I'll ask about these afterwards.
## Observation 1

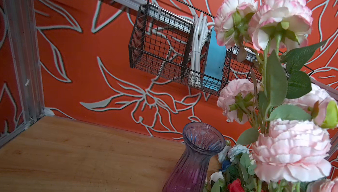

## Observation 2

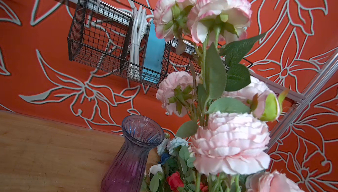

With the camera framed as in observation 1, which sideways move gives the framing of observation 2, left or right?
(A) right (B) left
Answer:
(A)
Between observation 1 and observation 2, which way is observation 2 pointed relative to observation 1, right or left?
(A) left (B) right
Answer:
(B)
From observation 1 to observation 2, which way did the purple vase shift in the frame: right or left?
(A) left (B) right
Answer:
(A)
